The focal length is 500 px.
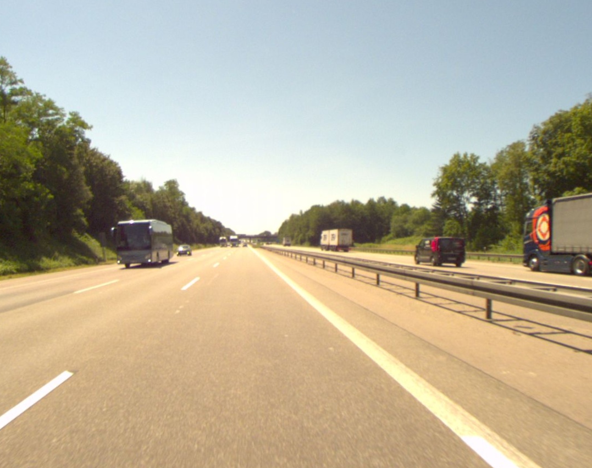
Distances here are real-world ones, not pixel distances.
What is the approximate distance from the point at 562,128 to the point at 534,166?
5.73m

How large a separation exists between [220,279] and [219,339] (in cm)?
1411

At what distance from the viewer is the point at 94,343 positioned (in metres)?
8.28

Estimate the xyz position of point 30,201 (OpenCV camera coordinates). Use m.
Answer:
(-22.45, -2.71, 39.53)

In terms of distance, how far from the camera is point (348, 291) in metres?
16.4

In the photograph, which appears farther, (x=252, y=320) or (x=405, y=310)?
(x=405, y=310)

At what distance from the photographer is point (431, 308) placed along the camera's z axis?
12.2 metres

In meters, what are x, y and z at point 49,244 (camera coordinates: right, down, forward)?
(-22.53, 1.03, 42.58)

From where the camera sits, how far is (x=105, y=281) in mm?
22739

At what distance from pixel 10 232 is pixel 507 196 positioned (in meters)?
71.8

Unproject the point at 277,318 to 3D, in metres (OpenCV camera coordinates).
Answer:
(-0.52, 1.85, 10.79)

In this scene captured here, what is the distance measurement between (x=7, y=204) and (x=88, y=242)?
65.2 ft

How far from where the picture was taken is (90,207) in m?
61.0

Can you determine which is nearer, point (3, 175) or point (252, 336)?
point (252, 336)

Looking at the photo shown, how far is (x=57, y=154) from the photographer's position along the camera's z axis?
46850 millimetres

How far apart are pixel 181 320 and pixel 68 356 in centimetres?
346

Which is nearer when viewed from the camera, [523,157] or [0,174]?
[0,174]

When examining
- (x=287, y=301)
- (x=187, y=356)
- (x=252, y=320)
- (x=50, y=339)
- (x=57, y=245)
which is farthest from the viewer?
(x=57, y=245)

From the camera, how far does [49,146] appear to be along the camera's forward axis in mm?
46331

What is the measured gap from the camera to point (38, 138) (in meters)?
45.7

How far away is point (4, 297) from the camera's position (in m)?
16.3

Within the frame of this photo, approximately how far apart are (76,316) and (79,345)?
12.2ft

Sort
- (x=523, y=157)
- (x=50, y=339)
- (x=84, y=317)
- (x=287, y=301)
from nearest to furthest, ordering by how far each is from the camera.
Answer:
(x=50, y=339), (x=84, y=317), (x=287, y=301), (x=523, y=157)
